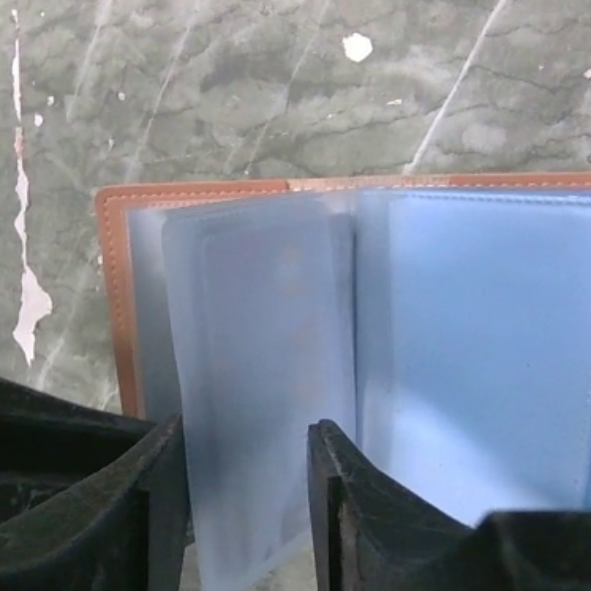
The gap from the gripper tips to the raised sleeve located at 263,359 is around 1.6cm.
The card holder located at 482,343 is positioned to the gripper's right.
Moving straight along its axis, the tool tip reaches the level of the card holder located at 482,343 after 1.3cm.
